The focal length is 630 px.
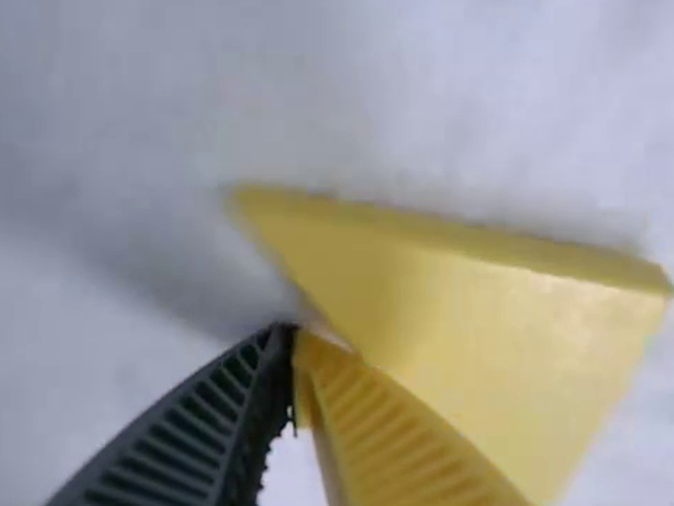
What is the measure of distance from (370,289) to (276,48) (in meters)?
0.043

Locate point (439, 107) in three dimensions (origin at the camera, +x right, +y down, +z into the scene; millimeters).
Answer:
(15, -21, 91)

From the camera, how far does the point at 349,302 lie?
0.363ft

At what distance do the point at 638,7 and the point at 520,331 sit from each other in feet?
0.175

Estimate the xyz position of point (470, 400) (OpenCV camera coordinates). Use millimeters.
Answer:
(25, 27, 118)

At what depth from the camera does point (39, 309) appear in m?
0.111

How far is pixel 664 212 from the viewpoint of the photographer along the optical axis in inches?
3.91

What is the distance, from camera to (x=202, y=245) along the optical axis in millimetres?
104

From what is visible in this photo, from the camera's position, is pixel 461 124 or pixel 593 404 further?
pixel 593 404

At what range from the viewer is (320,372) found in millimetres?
114

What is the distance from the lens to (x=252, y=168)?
0.097 meters

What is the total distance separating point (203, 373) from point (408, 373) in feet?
0.120

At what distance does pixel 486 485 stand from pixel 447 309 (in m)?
0.030

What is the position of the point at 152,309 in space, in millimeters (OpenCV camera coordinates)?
(-32, 10, 111)

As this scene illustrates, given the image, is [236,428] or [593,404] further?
[593,404]

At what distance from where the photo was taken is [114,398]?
125 millimetres

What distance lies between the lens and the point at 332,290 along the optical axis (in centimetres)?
11.0

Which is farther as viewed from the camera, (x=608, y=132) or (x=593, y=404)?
(x=593, y=404)

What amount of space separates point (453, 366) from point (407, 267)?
0.072 feet

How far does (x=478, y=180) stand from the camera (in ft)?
0.318

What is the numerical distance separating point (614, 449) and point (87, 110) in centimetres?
11.6
